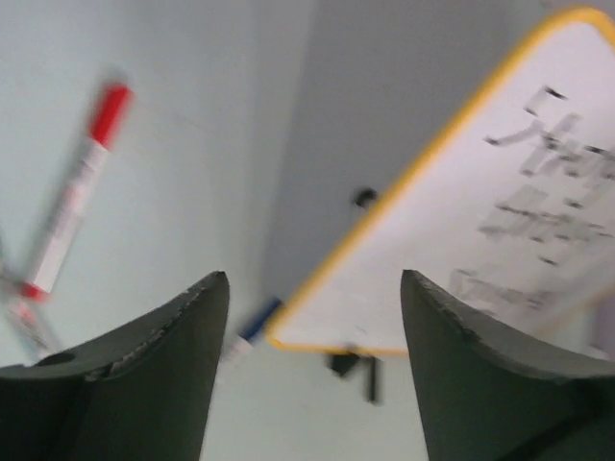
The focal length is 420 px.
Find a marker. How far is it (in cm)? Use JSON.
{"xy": [70, 208], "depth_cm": 24.8}
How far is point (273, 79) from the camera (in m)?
0.335
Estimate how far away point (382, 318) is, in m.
0.323
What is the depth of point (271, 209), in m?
0.334
